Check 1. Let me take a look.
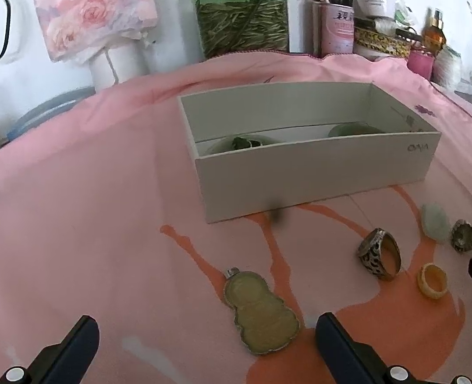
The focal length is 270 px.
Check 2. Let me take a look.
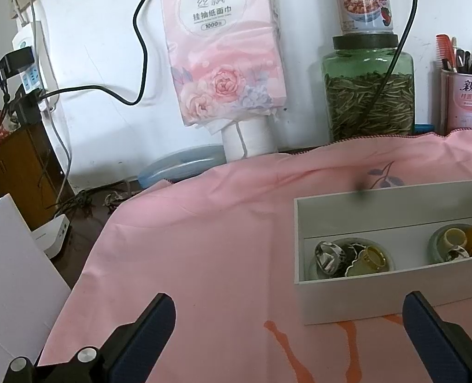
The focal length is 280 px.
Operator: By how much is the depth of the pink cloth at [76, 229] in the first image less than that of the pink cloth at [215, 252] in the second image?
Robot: 4.3 inches
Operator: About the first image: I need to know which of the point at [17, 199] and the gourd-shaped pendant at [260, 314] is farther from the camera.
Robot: the point at [17, 199]
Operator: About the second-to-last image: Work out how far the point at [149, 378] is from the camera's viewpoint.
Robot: 3.7 inches
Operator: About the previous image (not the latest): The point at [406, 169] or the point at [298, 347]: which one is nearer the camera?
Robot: the point at [298, 347]
